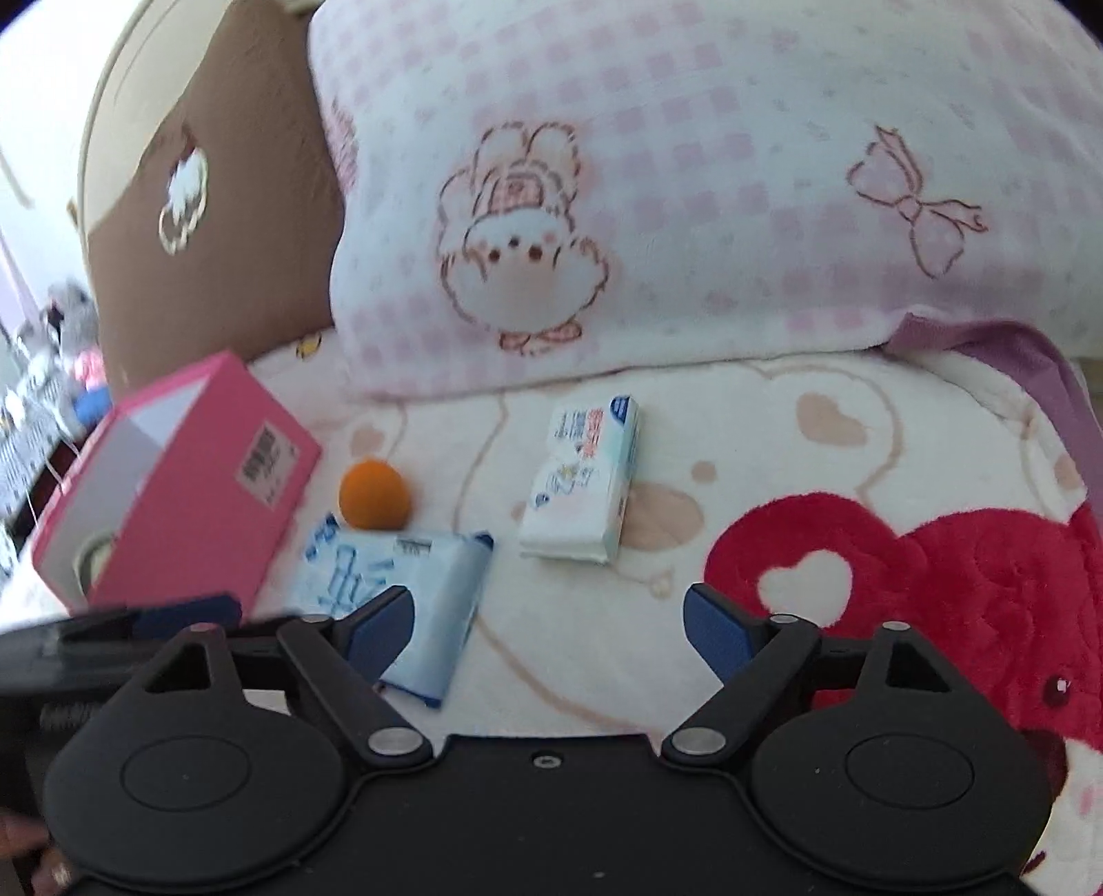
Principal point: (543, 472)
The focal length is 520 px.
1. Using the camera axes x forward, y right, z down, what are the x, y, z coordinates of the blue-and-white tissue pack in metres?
(0.254, -0.105, 0.047)
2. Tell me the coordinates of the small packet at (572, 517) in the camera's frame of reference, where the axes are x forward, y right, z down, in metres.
(0.222, 0.011, 0.017)
